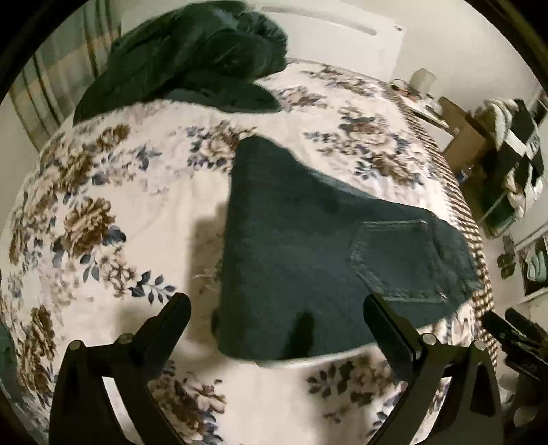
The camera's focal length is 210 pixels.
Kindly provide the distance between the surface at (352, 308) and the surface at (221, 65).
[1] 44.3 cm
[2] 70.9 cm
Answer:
2
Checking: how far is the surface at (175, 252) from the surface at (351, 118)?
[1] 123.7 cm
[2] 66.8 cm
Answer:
2
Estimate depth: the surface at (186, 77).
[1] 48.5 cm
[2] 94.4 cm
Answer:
1
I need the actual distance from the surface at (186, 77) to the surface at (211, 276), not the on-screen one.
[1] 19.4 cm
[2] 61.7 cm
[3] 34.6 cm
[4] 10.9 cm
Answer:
2
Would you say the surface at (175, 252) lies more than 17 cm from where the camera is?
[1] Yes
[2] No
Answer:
1
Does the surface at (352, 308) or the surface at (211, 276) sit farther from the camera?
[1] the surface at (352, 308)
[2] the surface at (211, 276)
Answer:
2
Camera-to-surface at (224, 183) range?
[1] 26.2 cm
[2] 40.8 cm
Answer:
2
